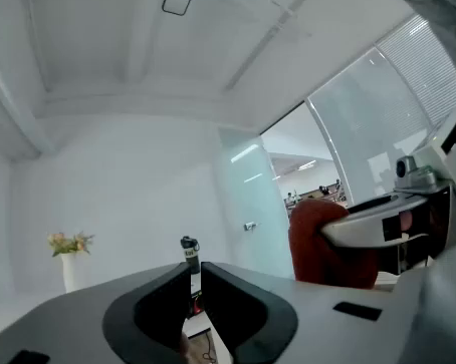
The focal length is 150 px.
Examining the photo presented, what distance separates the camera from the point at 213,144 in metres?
1.876

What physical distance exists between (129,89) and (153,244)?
76.72 inches

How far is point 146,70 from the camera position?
1.691 m

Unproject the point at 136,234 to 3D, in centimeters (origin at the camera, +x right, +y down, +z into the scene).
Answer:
(-77.8, 46.5, 110.7)

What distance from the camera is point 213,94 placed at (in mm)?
2385

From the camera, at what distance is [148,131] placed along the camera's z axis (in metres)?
1.452

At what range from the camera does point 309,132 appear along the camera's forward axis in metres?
2.291

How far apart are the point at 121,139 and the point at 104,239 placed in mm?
976

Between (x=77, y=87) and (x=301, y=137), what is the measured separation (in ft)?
10.937

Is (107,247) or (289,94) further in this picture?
(289,94)

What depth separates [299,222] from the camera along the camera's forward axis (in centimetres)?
15.1

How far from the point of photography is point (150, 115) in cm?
153.3

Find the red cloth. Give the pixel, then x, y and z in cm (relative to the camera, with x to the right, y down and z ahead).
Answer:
(326,247), at (10.0, 6.2, 13.5)

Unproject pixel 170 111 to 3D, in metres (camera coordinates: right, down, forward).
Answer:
(-0.713, -0.922, 1.764)

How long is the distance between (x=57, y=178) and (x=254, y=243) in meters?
2.188

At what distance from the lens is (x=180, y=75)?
202.4 centimetres

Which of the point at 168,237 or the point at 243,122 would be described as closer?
the point at 168,237
